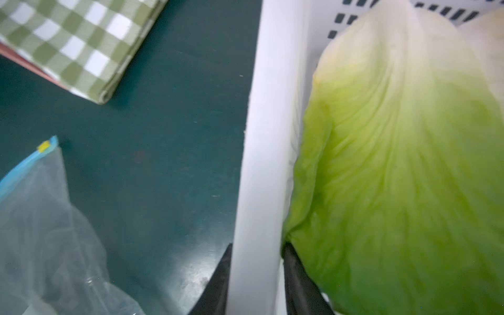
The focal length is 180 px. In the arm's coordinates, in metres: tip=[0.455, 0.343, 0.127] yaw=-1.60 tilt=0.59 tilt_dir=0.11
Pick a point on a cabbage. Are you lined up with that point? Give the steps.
Cabbage: at (384, 75)
Where the gripper would land: (259, 254)
Gap right in the image ~ 0.065 m
Gap up in the image ~ 0.088 m
Image right, in the arm's axes = (cos(yaw), sin(yaw)) = (cos(-1.60), sin(-1.60)) = (-0.029, -1.000)
Image up, in the arm's axes = (-sin(yaw), cos(yaw)) = (1.000, -0.029)
Move = gap right * image right + gap up * image up = 0.065 * (-0.029, -1.000) + 0.088 * (1.000, -0.029) = (0.086, -0.068) m
New position = tip + move = (0.455, 0.343) + (0.086, -0.068) = (0.541, 0.275) m
Length of the move = sqrt(0.086**2 + (-0.068)**2) = 0.110 m
Lined up (within 0.02 m)? 0.110 >= 0.02, so no
